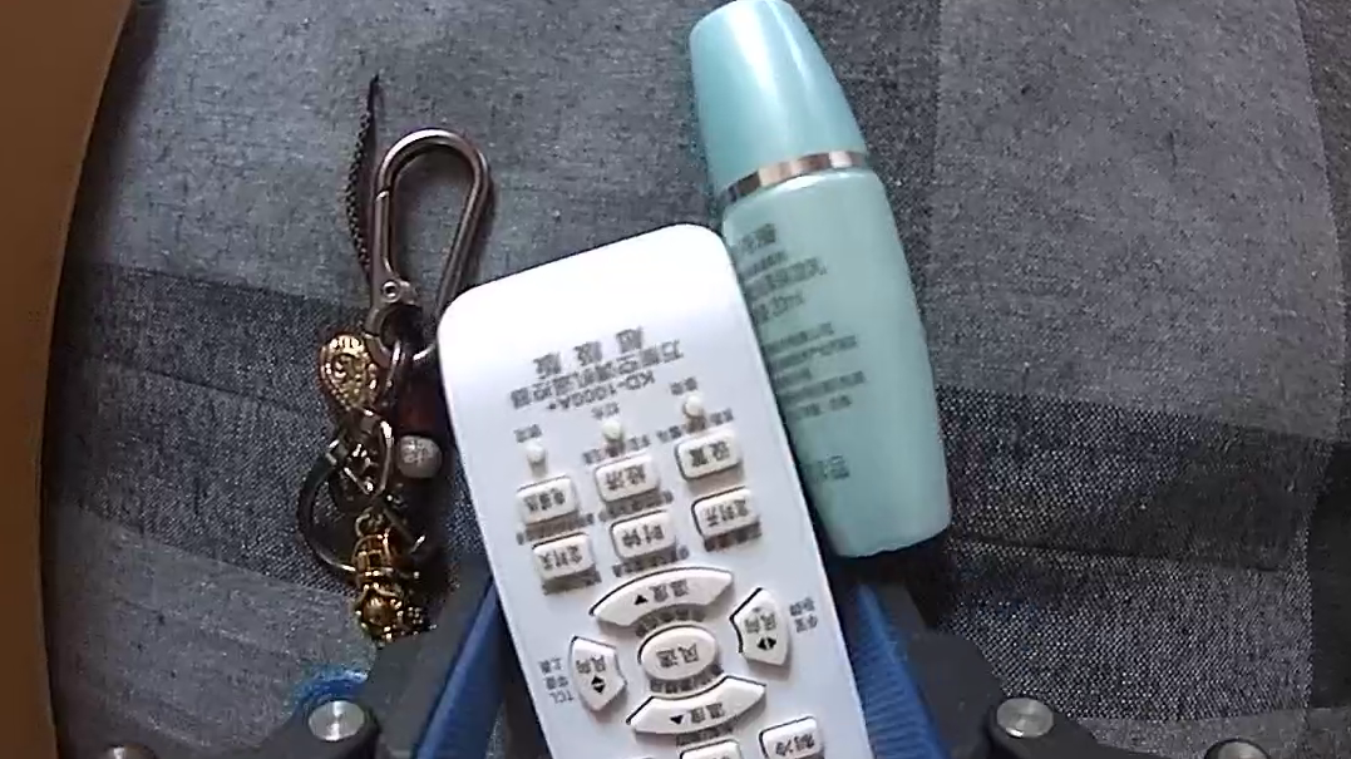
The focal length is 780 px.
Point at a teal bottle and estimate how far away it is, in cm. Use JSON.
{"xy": [823, 305], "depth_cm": 10.3}
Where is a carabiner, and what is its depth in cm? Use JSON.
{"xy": [388, 380], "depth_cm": 12.3}
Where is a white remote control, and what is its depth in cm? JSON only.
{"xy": [670, 606], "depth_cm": 10.4}
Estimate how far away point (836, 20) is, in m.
0.13
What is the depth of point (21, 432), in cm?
12.1
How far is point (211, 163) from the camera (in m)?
0.13
